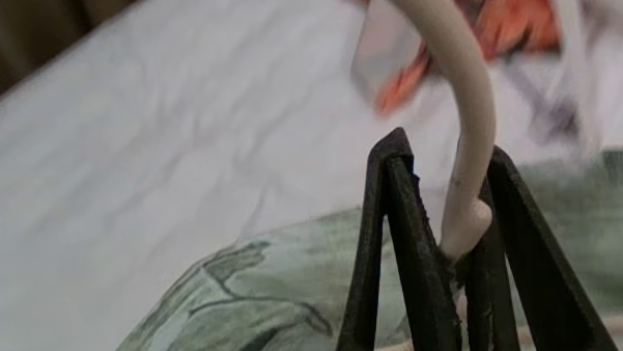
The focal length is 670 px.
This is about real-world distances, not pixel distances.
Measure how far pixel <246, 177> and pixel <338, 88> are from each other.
6.5 in
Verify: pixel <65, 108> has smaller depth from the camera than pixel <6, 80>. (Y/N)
Y
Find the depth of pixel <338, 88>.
32.3 in
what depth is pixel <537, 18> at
31.9 in
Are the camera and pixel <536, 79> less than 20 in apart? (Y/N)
N
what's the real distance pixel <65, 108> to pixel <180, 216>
9.8 in
